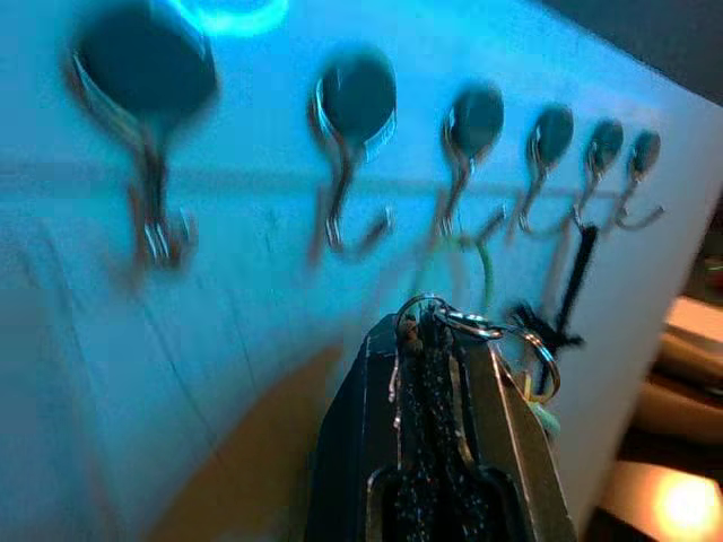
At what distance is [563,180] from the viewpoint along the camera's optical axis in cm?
17.2

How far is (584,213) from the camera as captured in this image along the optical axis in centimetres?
19.4

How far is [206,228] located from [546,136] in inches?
4.49

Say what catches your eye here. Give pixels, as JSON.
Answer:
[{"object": "key ring", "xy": [497, 333]}]

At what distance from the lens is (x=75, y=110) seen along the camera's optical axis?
6.7cm

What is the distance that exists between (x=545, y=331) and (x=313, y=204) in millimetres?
125

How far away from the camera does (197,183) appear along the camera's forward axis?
8.2cm

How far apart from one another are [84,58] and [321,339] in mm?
75

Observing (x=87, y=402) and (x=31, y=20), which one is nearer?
(x=31, y=20)

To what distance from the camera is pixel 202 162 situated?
81mm

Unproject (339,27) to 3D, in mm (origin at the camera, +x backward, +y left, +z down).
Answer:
(-90, 5, -48)

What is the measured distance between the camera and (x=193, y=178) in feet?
0.268

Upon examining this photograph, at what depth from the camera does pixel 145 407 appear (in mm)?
90

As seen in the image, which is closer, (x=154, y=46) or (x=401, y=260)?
(x=154, y=46)

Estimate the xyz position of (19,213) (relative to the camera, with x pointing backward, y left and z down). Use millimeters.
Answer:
(-68, 51, -8)

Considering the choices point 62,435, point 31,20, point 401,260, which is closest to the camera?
point 31,20

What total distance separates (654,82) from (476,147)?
0.434ft

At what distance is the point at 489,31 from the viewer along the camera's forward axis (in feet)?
0.392
